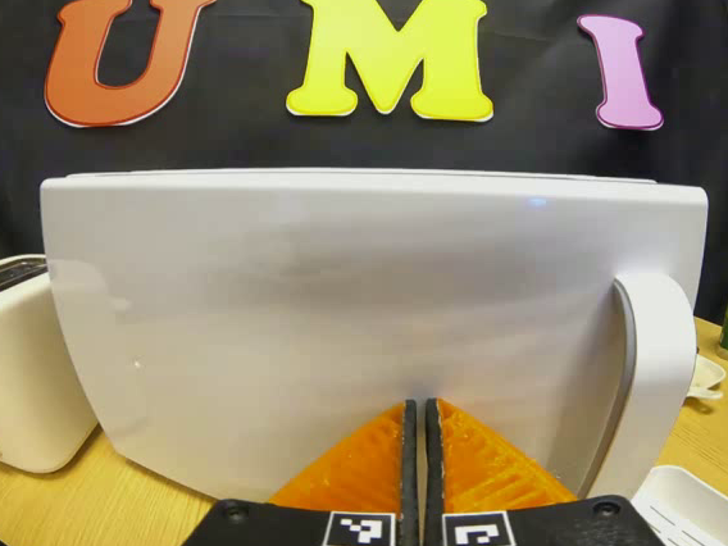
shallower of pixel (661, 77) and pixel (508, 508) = Pixel (508, 508)
